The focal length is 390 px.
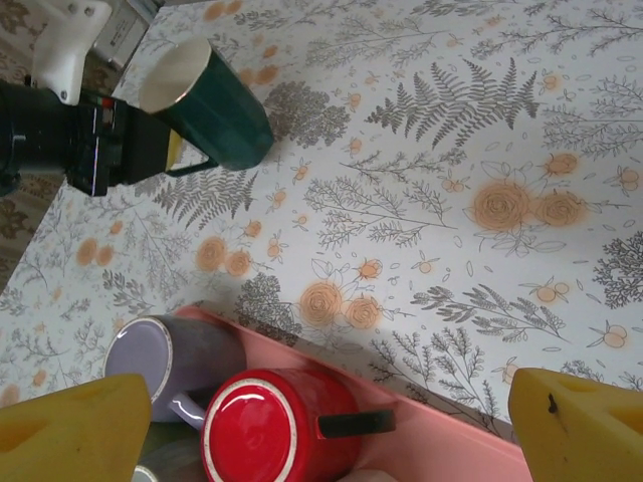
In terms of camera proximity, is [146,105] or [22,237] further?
[22,237]

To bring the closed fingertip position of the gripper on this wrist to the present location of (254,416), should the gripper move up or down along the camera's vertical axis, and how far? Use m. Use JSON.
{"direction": "down", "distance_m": 0.076}

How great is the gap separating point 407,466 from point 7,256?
69.1cm

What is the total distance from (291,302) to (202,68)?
21.2cm

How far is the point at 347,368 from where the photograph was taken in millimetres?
322

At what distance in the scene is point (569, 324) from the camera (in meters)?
0.268

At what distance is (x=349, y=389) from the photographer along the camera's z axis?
1.014ft

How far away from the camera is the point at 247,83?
50.4 centimetres

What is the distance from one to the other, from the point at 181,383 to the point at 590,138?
1.208ft

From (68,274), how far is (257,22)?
0.431m

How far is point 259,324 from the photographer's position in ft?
1.219

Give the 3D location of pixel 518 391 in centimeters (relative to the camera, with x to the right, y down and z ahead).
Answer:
(4.5, 3.5, 9.0)

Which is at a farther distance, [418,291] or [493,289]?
[418,291]

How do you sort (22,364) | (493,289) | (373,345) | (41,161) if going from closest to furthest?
(41,161)
(493,289)
(373,345)
(22,364)

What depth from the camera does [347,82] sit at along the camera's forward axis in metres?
0.433

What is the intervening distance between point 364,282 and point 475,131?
16.8cm

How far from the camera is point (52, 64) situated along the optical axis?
25.7cm

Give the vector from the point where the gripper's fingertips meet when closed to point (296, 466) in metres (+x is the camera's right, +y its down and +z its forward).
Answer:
(-0.017, 0.095, 0.132)

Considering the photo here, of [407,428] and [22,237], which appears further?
[22,237]

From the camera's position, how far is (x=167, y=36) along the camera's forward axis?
63.4cm

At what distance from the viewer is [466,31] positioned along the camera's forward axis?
0.391 meters

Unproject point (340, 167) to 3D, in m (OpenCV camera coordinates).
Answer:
(0.016, -0.074, 0.396)

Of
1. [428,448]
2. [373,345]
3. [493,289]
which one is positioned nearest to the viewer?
[428,448]

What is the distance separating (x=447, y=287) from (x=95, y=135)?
10.82 inches

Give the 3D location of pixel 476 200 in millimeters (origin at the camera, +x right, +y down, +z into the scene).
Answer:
(127, -34, 326)

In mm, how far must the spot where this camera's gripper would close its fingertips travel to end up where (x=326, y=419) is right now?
163

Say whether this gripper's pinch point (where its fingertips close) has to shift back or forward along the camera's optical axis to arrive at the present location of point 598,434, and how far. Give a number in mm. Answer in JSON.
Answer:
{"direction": "back", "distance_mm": 29}
